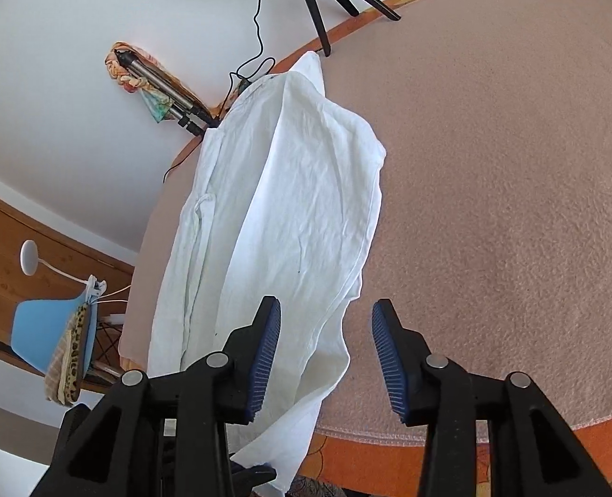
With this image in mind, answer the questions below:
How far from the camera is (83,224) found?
1.40m

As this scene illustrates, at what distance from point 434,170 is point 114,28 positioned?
71.0 centimetres

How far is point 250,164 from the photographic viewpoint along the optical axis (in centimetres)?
35.3

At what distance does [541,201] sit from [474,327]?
8.1cm

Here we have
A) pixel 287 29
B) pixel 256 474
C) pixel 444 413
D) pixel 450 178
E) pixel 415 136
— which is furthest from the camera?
pixel 287 29

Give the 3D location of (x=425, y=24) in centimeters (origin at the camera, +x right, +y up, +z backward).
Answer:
(13.9, 26.7, -24.7)

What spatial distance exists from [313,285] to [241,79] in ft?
1.81

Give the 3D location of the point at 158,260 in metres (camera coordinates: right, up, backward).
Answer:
(-0.288, -0.027, -0.517)

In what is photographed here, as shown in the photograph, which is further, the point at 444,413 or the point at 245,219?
the point at 245,219

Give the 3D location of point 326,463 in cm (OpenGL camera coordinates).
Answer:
(1.1, -14.0, -15.0)

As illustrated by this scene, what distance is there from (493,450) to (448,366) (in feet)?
0.10

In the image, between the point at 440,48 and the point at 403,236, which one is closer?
the point at 403,236

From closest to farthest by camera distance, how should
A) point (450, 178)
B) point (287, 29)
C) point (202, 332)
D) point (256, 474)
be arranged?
point (256, 474)
point (450, 178)
point (202, 332)
point (287, 29)

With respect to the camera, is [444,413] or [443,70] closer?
[444,413]

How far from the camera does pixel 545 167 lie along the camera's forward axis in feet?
0.41

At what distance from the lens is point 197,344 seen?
285 mm

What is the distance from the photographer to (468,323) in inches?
5.14

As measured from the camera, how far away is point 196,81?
562 millimetres

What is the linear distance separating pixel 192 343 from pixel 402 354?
275 mm

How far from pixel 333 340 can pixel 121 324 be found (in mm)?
1169

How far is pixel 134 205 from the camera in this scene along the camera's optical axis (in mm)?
1144

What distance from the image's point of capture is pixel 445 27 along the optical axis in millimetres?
223

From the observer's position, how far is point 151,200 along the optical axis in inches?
42.81
